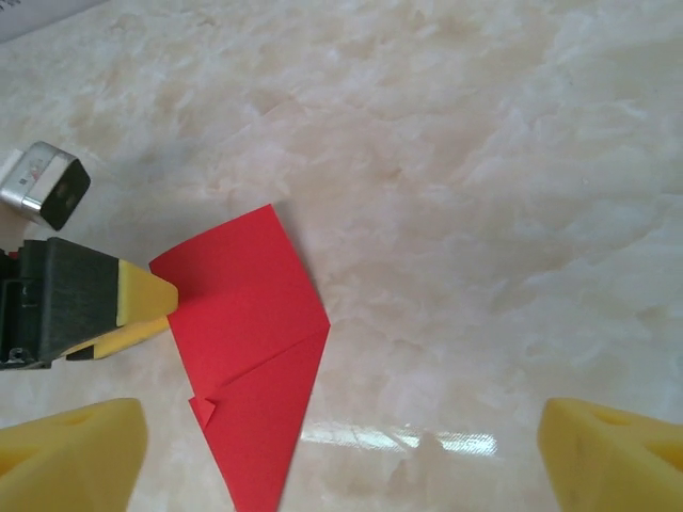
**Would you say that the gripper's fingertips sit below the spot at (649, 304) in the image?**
yes

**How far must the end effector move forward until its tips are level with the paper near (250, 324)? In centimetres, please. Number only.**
16.4

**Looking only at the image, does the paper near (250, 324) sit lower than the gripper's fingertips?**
no

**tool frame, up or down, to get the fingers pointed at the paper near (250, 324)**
down

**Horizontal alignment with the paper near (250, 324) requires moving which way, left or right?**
left

